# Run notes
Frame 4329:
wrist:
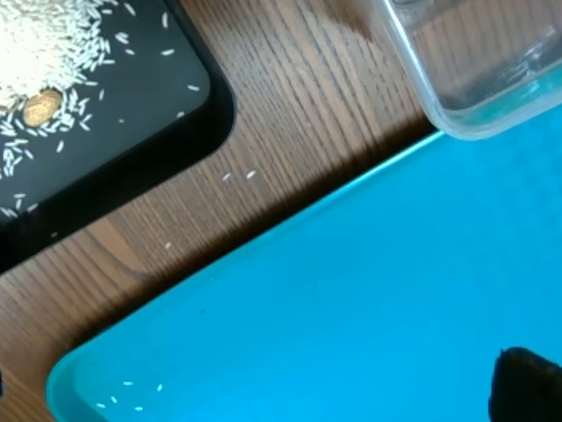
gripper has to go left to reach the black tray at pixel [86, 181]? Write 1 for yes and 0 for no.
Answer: 1
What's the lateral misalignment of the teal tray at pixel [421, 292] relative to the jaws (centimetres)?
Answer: Right: 11.7 centimetres.
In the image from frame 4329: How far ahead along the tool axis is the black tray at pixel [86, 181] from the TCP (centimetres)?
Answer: 18.5 centimetres.
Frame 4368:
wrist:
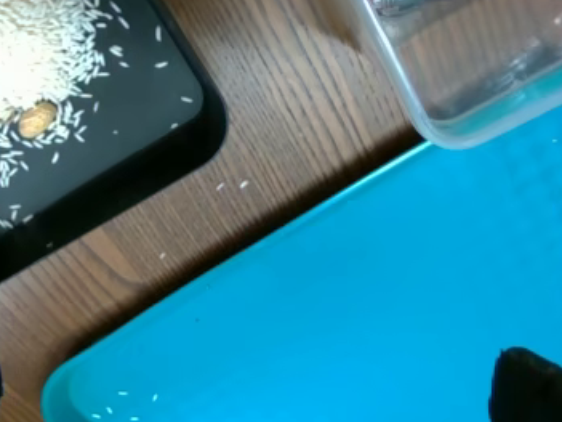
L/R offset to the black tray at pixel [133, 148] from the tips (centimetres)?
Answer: Left: 6.1 centimetres.
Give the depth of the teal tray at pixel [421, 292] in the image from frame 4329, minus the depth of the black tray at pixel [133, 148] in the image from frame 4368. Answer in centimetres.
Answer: 6.4 centimetres.
